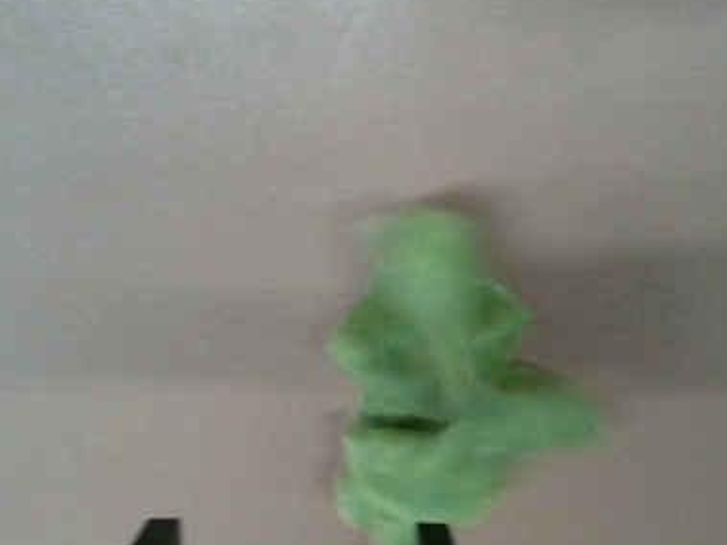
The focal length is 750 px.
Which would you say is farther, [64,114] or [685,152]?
[64,114]

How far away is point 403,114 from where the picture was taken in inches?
8.71

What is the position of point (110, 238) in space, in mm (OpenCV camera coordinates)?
(-88, -12, 256)

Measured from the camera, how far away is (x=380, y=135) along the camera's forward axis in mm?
225

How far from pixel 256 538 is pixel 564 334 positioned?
150 mm

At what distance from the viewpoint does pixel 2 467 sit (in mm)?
307

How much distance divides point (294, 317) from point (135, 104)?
8.6 cm

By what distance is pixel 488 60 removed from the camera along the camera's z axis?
211 millimetres

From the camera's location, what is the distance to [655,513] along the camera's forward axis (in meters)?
0.255

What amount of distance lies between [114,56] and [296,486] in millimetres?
165

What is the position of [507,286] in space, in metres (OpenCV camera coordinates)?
(0.045, 0.005, 0.234)

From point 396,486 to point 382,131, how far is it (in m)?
0.113

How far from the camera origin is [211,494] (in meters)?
0.291

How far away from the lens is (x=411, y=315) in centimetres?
21.8

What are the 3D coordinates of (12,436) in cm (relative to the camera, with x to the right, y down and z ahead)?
(-14.5, 6.8, 30.0)

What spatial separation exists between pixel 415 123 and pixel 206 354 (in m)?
0.112

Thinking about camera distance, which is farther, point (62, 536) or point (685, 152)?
point (62, 536)

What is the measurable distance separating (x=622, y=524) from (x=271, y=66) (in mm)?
194

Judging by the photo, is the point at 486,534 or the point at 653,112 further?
the point at 486,534

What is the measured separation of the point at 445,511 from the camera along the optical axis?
0.798 feet

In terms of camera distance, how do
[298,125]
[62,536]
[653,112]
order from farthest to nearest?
[62,536], [298,125], [653,112]

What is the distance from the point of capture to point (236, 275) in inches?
9.91

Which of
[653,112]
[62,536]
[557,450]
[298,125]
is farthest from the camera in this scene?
[62,536]
